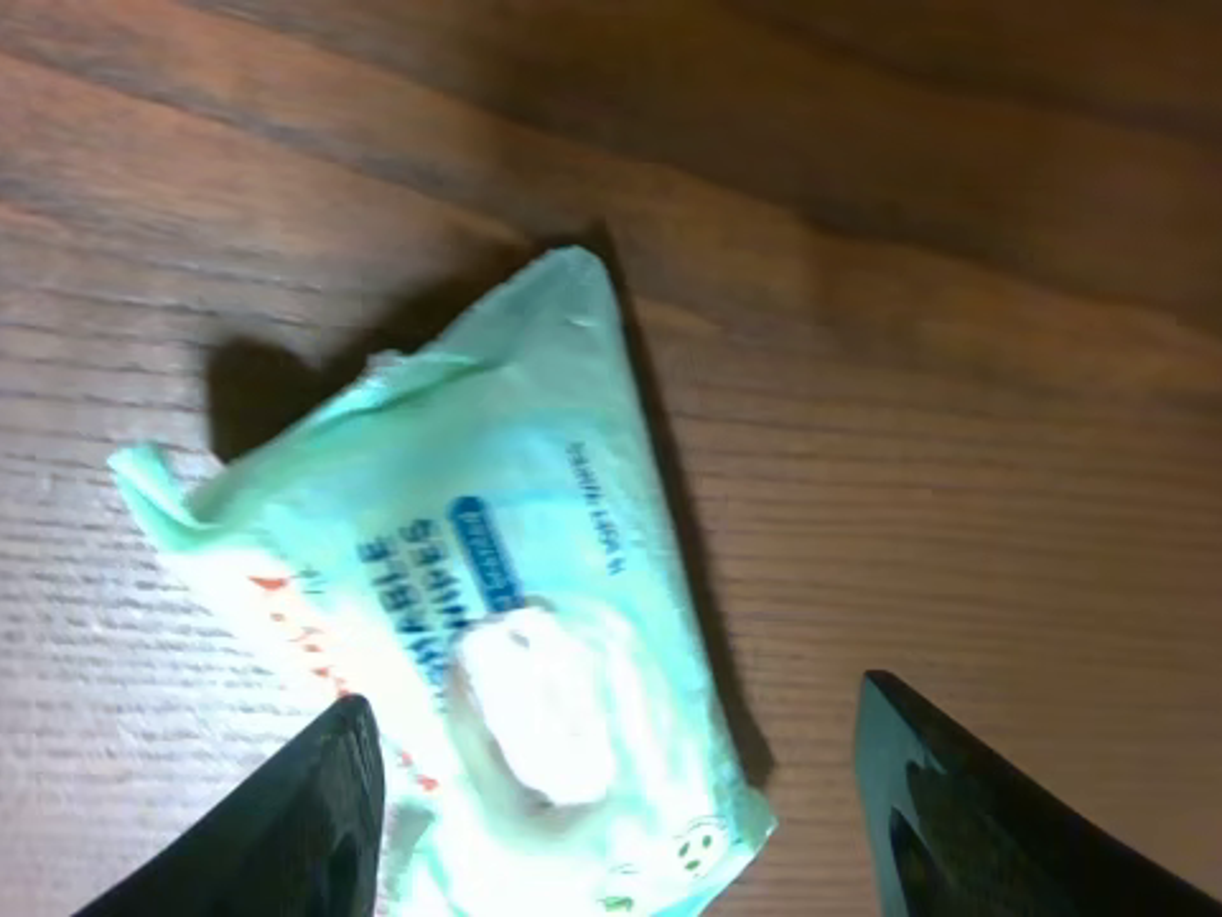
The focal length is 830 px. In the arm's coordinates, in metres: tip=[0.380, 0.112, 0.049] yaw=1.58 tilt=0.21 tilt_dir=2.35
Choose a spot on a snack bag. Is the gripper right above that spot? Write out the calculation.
Snack bag: at (428, 546)
Going straight down, the gripper lands at: (574, 657)
Offset right in the picture ≈ -0.019 m
Offset up in the picture ≈ 0.018 m
Picture right, in the arm's axes = (cos(yaw), sin(yaw)) = (cos(1.58), sin(1.58)) = (-0.009, 1.000)
Picture up, in the arm's axes = (-sin(yaw), cos(yaw)) = (-1.000, -0.009)
Move = offset right * picture right + offset up * picture up = -0.019 * (-0.009, 1.000) + 0.018 * (-1.000, -0.009) = (-0.018, -0.019) m
New position = tip + move = (0.380, 0.112) + (-0.018, -0.019) = (0.362, 0.093) m
Distance to move = sqrt((-0.018)^2 + (-0.019)^2) = 0.026 m
Lined up (within 0.02 m)? 0.026 >= 0.02, so no
